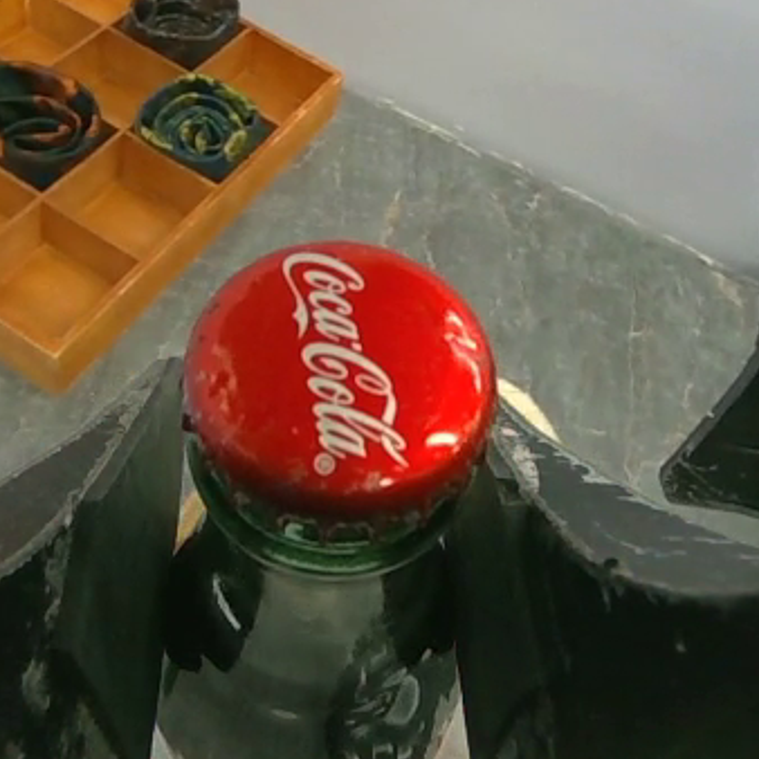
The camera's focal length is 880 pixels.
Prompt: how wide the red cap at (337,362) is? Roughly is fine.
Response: The red cap at (337,362): about 36mm.

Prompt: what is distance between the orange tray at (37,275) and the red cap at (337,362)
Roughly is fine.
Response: Best guess: 522mm.

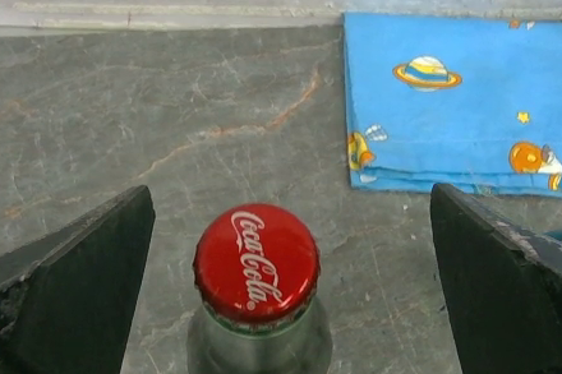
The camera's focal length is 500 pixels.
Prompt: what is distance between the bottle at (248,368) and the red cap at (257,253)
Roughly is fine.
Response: Best guess: 52mm.

